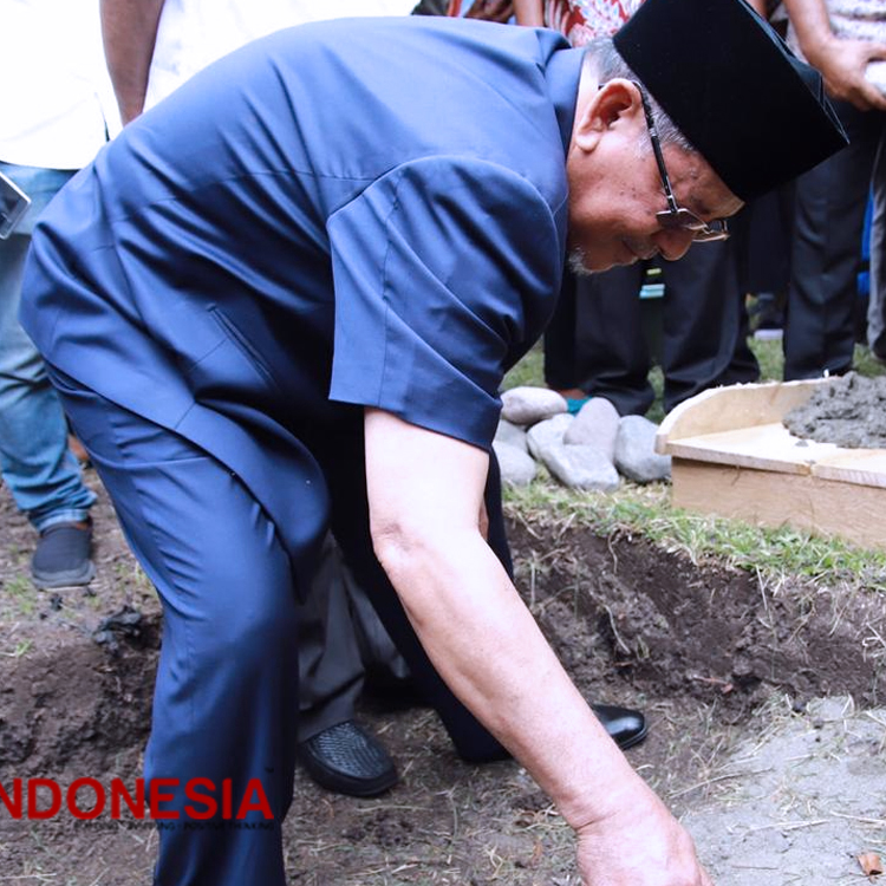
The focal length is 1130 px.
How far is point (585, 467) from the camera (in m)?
3.42
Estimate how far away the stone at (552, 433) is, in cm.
364.5
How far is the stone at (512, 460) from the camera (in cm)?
350.2
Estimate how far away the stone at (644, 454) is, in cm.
344.7
